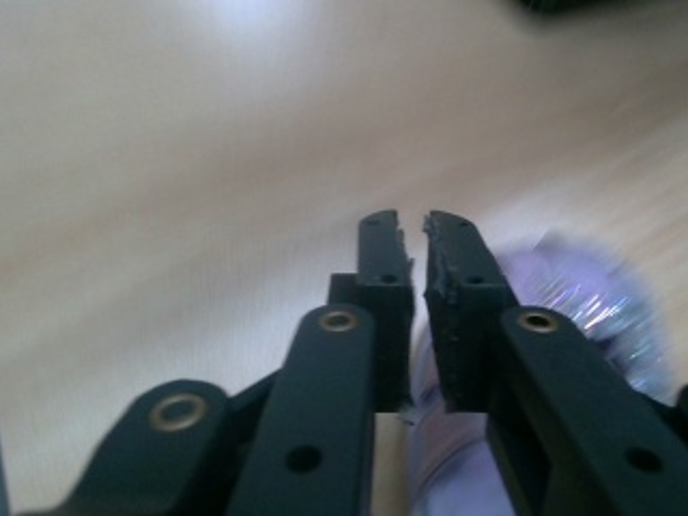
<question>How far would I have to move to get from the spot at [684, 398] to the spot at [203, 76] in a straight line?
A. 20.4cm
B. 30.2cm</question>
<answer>A</answer>
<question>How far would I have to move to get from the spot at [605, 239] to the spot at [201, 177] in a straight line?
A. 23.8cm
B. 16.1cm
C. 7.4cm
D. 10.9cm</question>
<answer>B</answer>
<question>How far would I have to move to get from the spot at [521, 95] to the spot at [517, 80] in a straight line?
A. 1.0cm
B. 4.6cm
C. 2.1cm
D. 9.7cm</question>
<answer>A</answer>
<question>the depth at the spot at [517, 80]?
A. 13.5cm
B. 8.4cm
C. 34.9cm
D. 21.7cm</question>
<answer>D</answer>
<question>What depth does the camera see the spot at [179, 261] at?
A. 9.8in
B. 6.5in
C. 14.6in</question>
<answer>B</answer>
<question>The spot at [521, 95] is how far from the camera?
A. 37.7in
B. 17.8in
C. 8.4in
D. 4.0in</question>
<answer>C</answer>
